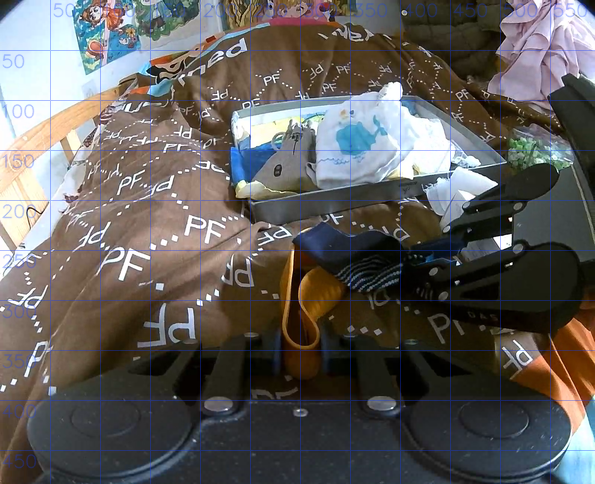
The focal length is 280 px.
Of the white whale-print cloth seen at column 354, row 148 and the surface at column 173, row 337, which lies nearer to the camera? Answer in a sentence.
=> For the white whale-print cloth seen at column 354, row 148 versus the surface at column 173, row 337, closer to the camera is the surface at column 173, row 337.
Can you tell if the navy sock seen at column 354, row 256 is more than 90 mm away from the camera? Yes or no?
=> yes
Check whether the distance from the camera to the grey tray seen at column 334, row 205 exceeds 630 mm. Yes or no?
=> no
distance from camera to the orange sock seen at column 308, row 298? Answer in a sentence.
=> The orange sock seen at column 308, row 298 sits 160 mm from the camera.
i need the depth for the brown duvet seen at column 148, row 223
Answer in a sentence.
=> From where the picture was taken, the brown duvet seen at column 148, row 223 is about 179 mm away.
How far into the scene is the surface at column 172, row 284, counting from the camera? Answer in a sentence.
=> The z-distance from the camera to the surface at column 172, row 284 is 146 mm.
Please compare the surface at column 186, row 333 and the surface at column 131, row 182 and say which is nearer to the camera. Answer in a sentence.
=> Comparing how far the surface at column 186, row 333 and the surface at column 131, row 182 are from the camera, the nearer is the surface at column 186, row 333.
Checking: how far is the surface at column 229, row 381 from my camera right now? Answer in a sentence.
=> From where the picture was taken, the surface at column 229, row 381 is about 69 mm away.
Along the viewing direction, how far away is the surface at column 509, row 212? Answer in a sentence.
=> The depth of the surface at column 509, row 212 is 144 mm.
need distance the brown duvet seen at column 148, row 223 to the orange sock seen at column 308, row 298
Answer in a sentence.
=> The segment joining the brown duvet seen at column 148, row 223 and the orange sock seen at column 308, row 298 has a length of 126 mm.
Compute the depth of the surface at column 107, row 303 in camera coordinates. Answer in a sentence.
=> From the lens, the surface at column 107, row 303 is about 117 mm away.
